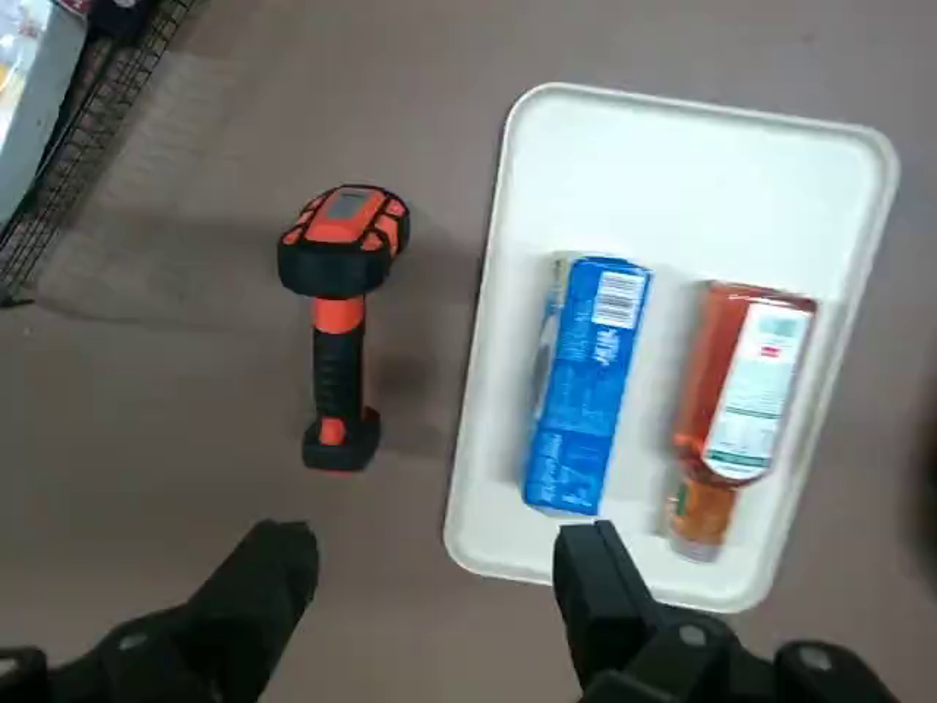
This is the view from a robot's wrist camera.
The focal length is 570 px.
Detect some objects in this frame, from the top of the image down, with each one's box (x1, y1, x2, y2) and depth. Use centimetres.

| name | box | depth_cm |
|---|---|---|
| black wire basket | [0, 0, 199, 308] | 39.8 |
| white plastic tray | [0, 0, 86, 226] | 37.8 |
| white plastic tray | [445, 83, 899, 612] | 39.7 |
| orange black power drill | [278, 185, 410, 472] | 34.0 |
| blue box | [524, 255, 653, 516] | 36.4 |
| amber liquid bottle | [669, 283, 817, 561] | 36.0 |

